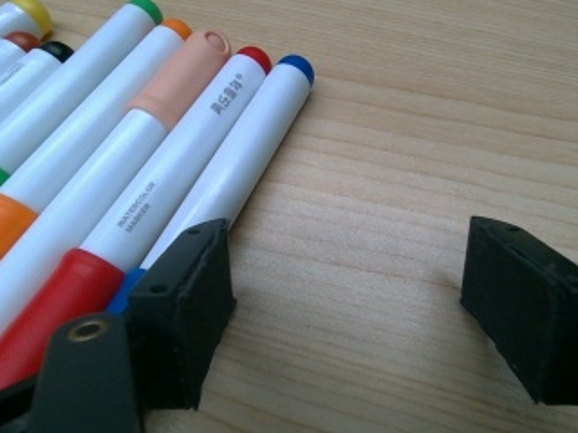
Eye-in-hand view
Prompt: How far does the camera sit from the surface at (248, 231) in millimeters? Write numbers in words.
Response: one hundred seventeen millimetres

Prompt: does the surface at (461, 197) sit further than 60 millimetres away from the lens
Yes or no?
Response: yes

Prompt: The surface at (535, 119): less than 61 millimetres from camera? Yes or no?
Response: no

